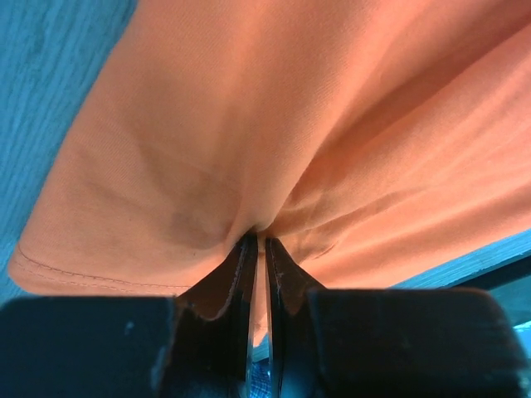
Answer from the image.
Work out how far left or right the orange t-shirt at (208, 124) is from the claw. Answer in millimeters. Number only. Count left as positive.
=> +14
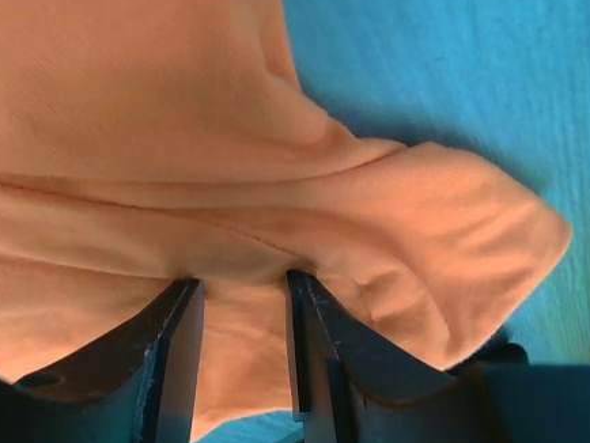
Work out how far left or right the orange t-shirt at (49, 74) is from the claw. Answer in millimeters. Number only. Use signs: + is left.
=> +34
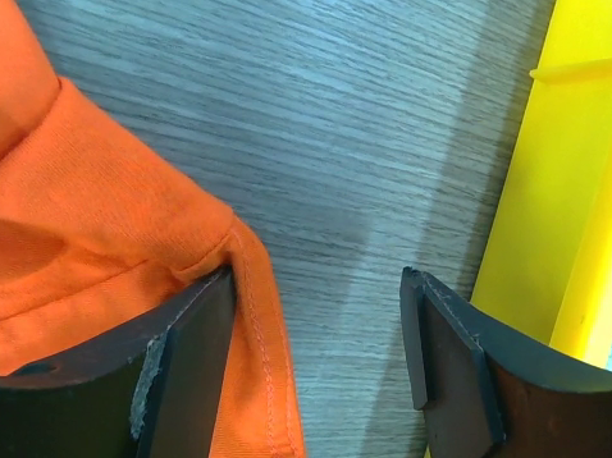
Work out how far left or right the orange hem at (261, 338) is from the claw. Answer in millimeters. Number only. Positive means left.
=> +17
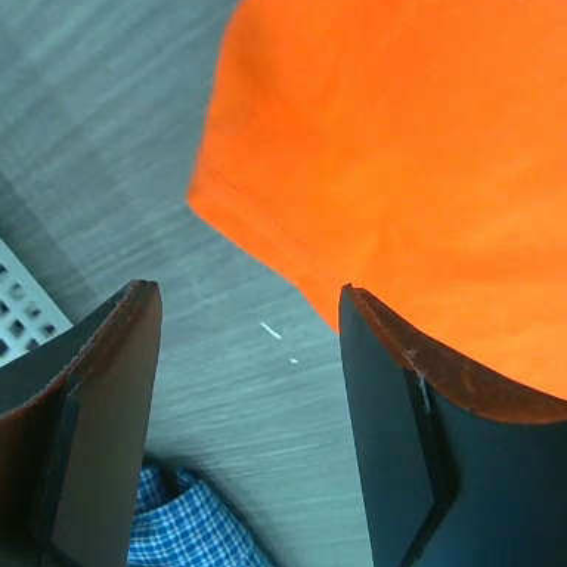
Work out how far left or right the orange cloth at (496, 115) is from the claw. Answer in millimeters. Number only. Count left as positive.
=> -74
